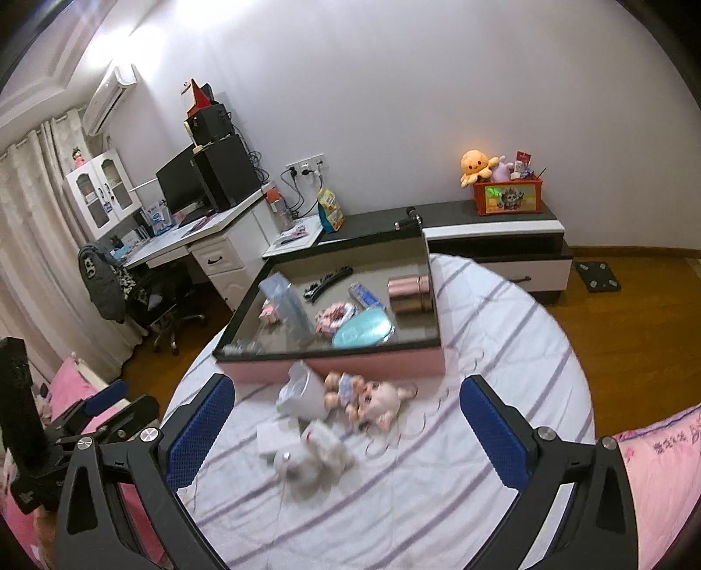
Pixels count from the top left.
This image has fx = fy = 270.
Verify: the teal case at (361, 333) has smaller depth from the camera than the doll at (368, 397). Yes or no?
no

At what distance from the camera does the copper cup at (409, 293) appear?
about 31.9 centimeters

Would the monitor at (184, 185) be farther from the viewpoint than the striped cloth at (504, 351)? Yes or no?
yes

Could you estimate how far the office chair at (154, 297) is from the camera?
about 158.0 centimeters

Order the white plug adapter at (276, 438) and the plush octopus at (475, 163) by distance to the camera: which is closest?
the white plug adapter

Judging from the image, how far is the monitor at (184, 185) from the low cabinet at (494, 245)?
about 182.6 centimeters

